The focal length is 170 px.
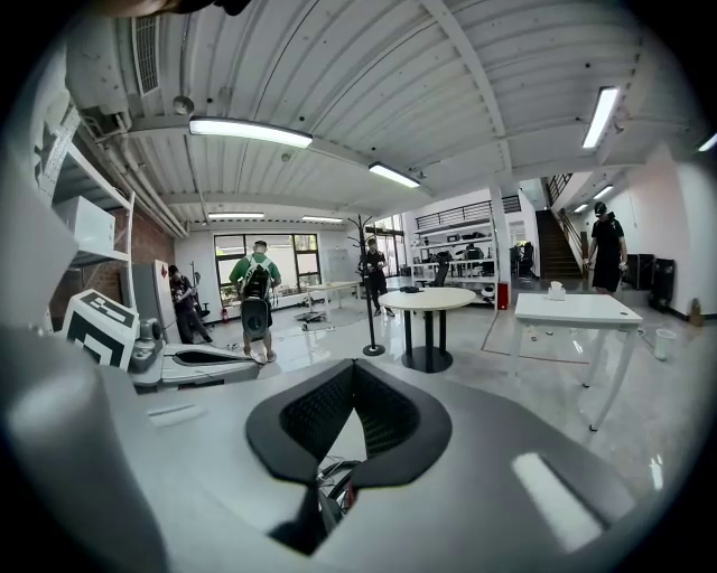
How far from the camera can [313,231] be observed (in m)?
5.782

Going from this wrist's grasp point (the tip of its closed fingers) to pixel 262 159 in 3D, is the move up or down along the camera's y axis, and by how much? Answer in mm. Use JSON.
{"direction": "up", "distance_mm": 1895}

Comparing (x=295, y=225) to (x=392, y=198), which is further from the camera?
(x=295, y=225)

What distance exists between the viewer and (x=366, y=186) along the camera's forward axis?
334.1 cm

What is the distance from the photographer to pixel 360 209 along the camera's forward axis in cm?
461.1

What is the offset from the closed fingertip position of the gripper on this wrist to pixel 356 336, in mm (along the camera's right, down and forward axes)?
(12, 793, 2512)

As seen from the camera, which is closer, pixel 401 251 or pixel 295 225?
pixel 295 225

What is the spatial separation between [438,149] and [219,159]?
328.8 cm

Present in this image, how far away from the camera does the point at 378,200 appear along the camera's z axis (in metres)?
4.195

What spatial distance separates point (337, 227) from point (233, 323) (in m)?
4.647

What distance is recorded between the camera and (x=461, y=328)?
2303 mm

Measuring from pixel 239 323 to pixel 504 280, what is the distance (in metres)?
6.264

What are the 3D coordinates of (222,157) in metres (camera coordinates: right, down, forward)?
(-1.882, -1.773, 1.661)

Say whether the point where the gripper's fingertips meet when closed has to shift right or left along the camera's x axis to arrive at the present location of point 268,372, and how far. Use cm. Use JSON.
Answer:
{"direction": "left", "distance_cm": 103.2}

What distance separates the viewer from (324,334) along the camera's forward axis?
2.829 metres

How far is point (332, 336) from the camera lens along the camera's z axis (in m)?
2.700

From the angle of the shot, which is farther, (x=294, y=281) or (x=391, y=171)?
(x=294, y=281)

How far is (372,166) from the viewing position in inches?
80.99

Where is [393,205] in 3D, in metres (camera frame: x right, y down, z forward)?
(1.092, -2.288, 4.635)

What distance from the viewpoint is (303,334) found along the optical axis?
9.555ft

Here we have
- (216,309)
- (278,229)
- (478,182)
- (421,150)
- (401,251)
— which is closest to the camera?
(421,150)

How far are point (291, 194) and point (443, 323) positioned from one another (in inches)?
144.89

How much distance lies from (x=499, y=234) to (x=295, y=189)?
14.231ft

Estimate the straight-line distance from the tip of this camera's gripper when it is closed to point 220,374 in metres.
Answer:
0.121

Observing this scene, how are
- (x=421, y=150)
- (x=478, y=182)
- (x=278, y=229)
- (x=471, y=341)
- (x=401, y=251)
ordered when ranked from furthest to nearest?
(x=401, y=251) → (x=278, y=229) → (x=478, y=182) → (x=421, y=150) → (x=471, y=341)

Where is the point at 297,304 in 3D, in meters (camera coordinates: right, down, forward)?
(-1.981, 0.730, 5.471)

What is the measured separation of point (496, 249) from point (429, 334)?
2921mm
